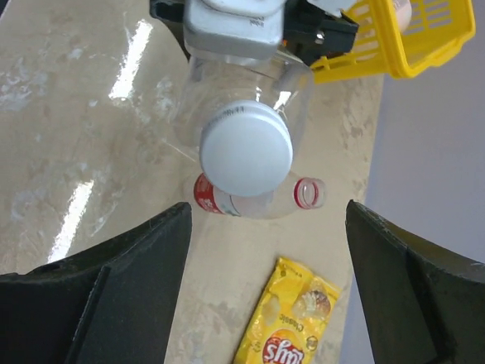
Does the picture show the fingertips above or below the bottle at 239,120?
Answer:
Below.
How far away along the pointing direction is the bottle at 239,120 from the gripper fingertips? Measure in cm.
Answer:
1.5 cm.
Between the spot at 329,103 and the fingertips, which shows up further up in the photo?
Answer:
The spot at 329,103.
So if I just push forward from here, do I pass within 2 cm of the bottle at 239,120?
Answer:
No.
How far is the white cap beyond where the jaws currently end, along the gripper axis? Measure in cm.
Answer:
0.9 cm.
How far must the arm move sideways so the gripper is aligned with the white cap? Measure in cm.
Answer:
Left: 0.8 cm.
